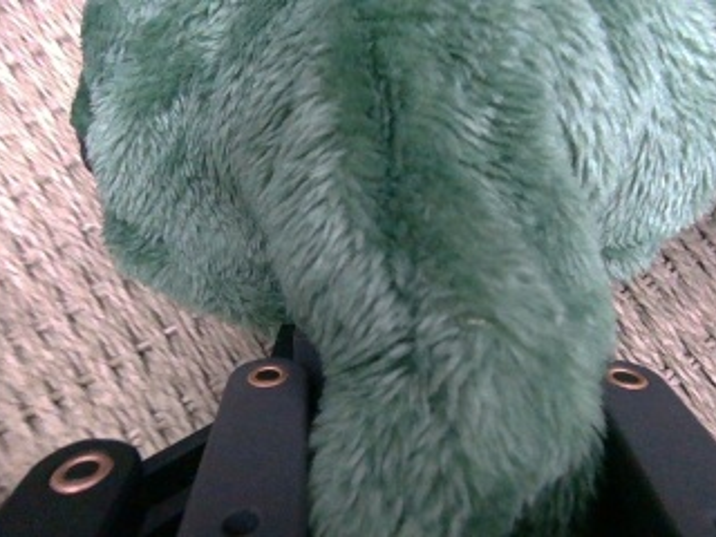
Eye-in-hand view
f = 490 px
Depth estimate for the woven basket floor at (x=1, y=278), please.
roughly 17.8 centimetres
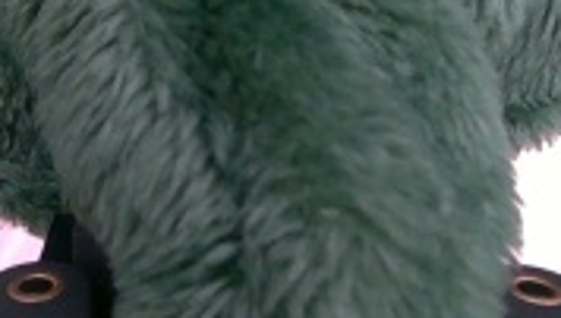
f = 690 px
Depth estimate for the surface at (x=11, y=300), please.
roughly 7.3 centimetres
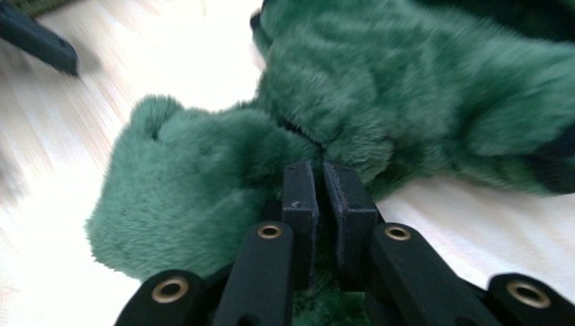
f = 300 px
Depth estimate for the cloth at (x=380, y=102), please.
roughly 10.2 centimetres
